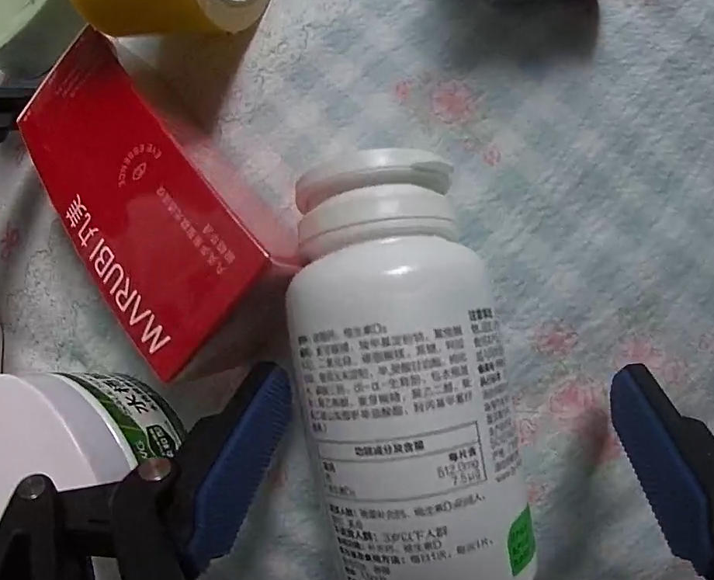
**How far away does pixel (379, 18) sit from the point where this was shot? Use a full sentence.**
The distance from the camera to pixel (379, 18) comes out to 14.1 cm.

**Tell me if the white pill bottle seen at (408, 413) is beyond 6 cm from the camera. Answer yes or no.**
yes

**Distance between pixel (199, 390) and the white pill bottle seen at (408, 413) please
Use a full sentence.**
The real-world distance between pixel (199, 390) and the white pill bottle seen at (408, 413) is approximately 8.3 cm.

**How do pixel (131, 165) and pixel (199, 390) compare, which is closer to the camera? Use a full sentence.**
Comparing how far pixel (131, 165) and pixel (199, 390) are from the camera, the nearer is pixel (131, 165).

